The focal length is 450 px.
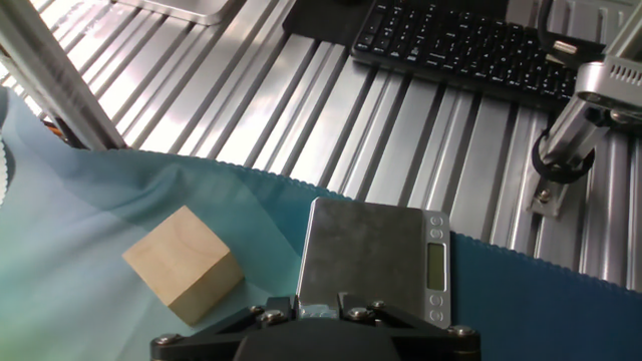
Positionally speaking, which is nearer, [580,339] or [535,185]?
[580,339]

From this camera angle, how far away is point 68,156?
0.413 meters

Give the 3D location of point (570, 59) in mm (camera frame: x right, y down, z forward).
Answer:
(151, -71, 279)

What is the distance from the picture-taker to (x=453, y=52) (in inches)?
19.86

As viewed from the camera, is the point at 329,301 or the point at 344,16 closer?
the point at 329,301

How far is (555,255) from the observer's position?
403 mm

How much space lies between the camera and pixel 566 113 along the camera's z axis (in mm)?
389

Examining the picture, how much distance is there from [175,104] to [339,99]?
182 mm

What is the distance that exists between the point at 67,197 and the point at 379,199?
0.301m

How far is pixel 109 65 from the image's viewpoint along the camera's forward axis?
537mm

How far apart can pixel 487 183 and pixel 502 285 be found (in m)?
0.104

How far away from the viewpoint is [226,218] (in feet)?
1.388

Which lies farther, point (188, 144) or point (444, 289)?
point (188, 144)

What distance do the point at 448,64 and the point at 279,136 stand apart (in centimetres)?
20.1

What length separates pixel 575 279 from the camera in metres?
0.389

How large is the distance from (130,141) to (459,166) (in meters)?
0.340

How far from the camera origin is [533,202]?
0.426 meters

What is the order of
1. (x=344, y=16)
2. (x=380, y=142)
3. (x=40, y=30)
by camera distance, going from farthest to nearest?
(x=344, y=16) > (x=380, y=142) > (x=40, y=30)

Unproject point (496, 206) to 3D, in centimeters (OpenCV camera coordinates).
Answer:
(16.3, 2.8, 43.1)

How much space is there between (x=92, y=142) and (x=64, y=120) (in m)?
0.031

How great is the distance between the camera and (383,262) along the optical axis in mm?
384

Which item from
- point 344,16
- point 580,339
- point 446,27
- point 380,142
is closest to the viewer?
point 580,339

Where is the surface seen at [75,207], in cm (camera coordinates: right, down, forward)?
(-23.6, 2.9, 43.3)
